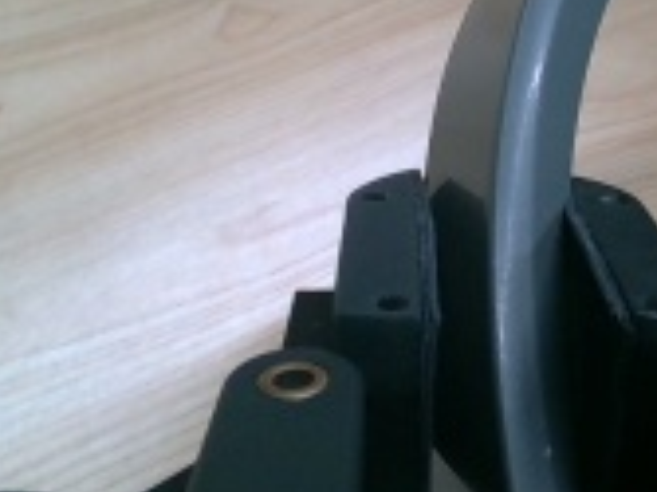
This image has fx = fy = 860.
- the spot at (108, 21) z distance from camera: 23.8 centimetres
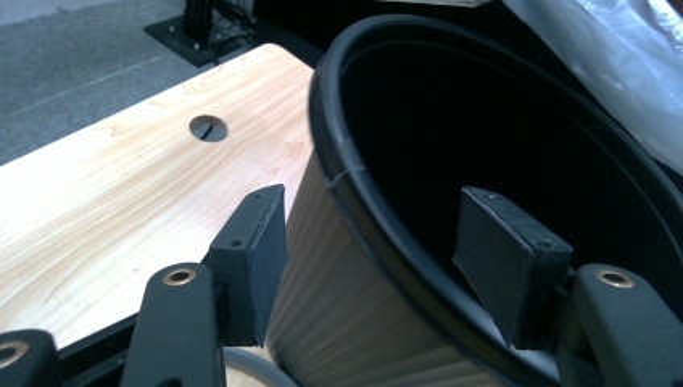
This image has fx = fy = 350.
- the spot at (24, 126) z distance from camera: 105.5 centimetres
